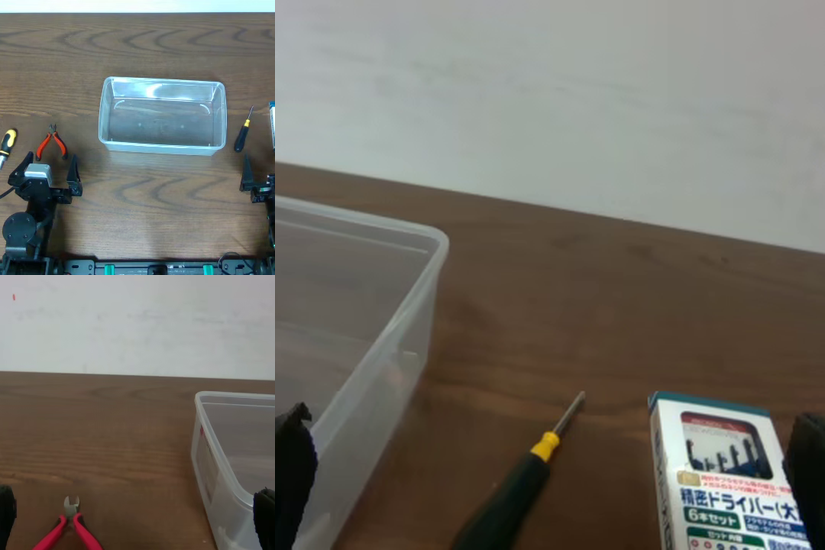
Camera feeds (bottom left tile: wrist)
To point right at the pliers at (x=71, y=511), I need to shift 72 mm left and 148 mm down.
Along where the gripper points, the separation between its tips and the pliers at (x=71, y=511) is 129 mm.
